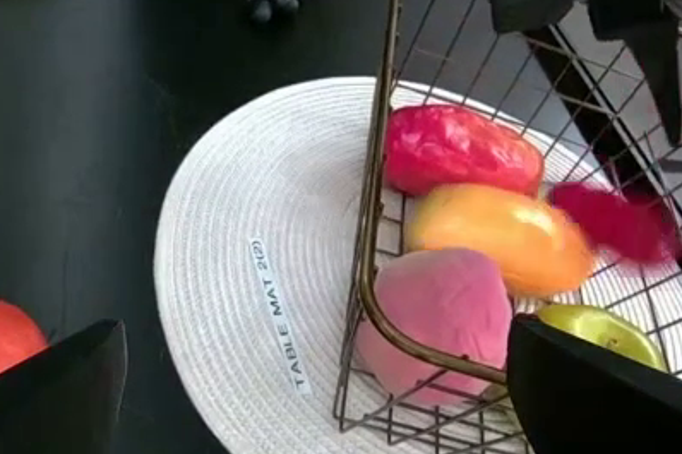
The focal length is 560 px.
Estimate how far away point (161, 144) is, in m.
0.365
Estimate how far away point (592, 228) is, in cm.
33.9
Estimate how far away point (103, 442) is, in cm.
9.5
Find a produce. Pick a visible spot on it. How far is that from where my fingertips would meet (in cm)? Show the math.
Where the fingertips would meet: pixel (329, 349), depth ~ 10.9 cm
Produce: pixel (485, 220), depth ~ 31.3 cm
Ahead = object depth - fingertip depth = 31.3 - 10.9 = 20.4 cm
Right of the fingertips ~ 10.8 cm
Down from the fingertips ~ -3.8 cm
Total distance = sqrt(ahead**2 + right**2 + down**2) = sqrt(20.4**2 + 10.8**2 + (-3.8)**2) = 23.4 cm
